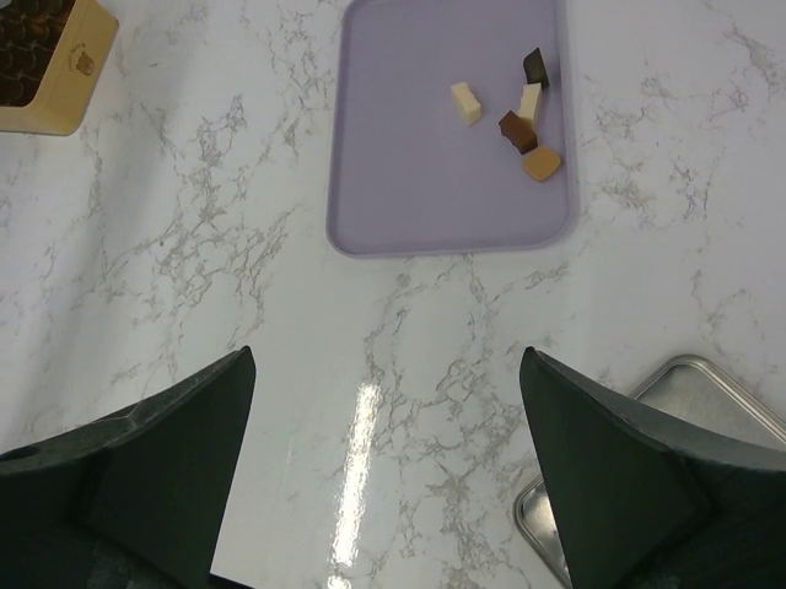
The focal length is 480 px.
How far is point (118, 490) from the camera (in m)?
0.076
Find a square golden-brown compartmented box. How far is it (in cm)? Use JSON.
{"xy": [55, 42], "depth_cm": 58.0}
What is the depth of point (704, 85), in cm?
40.2
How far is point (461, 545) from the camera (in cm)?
36.7
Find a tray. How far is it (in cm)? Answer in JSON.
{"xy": [421, 183], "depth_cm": 45.1}
